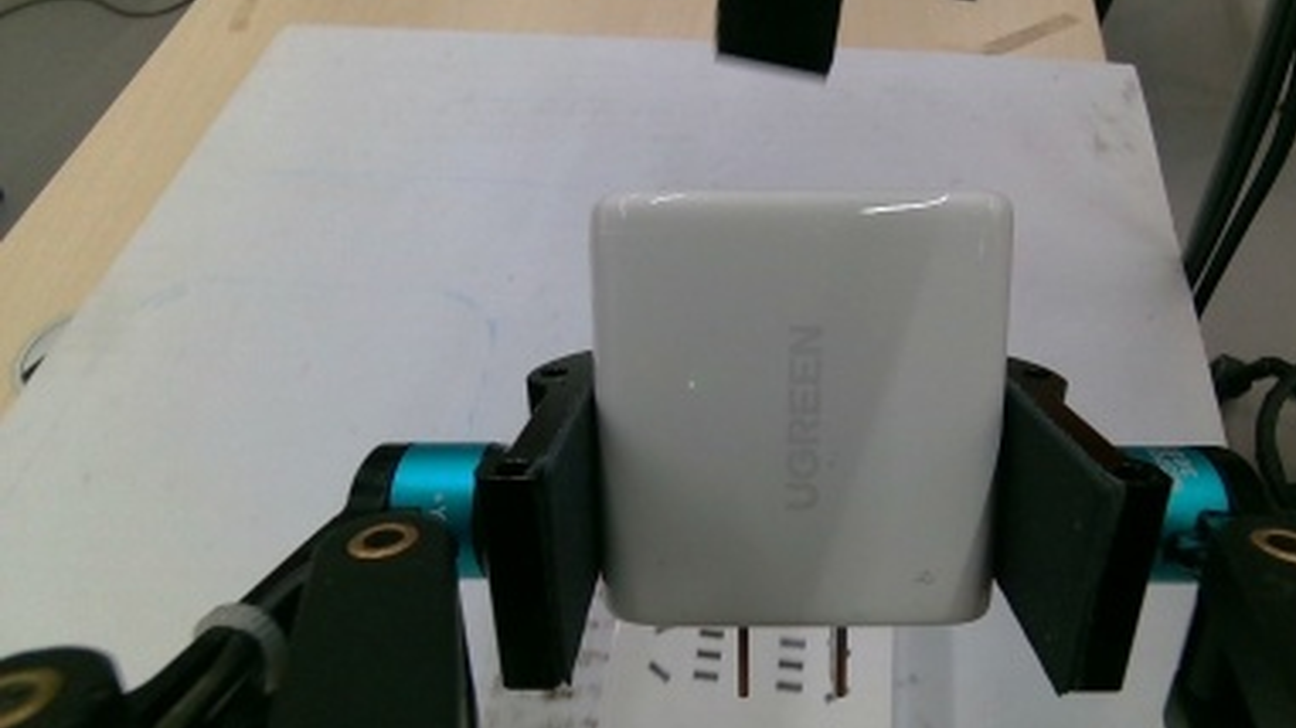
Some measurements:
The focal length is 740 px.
Operator: Width of the white charger block please. [centimeters] Digits only.
Robot: 4.8
